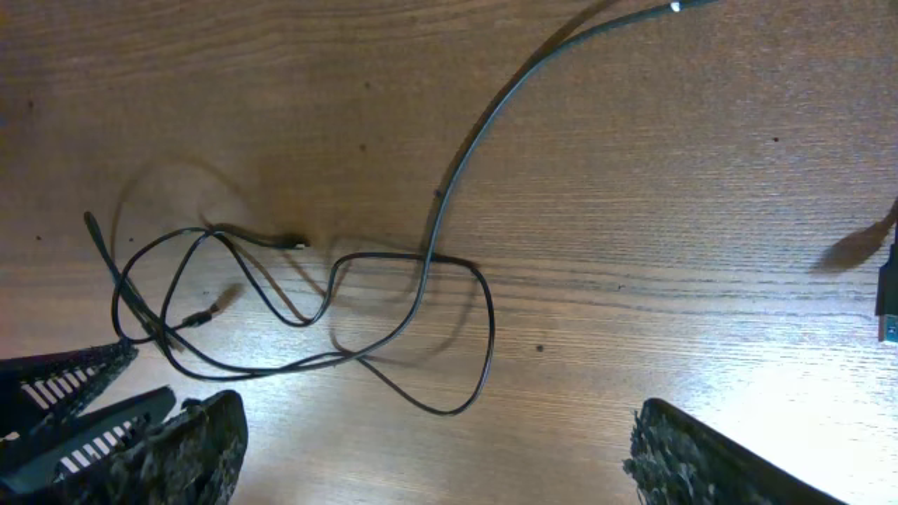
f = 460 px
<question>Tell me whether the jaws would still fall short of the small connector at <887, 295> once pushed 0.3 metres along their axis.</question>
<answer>no</answer>
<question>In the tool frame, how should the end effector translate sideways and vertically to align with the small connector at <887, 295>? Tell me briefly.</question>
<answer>You'd move 0.225 metres right and 0.045 metres down.</answer>
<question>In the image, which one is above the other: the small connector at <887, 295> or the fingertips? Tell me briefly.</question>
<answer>In the image, the small connector at <887, 295> is above the fingertips.</answer>
